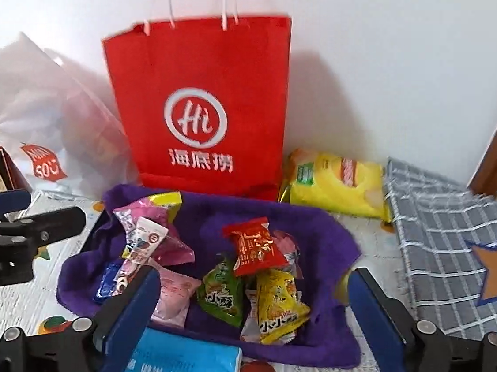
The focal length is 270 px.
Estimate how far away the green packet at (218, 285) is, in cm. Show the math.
Physical size ≈ 5.1 cm
Opposite edges: (203, 278), (243, 298)
Apparent size = √((243 − 203)² + (298 − 278)²) = 45 px
Distance from the camera = focal length × physical size / apparent size = 270 × 5.1 / 45 = 30.6 cm
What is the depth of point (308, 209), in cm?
38.1
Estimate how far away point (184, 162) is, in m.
0.378
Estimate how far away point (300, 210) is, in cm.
38.1
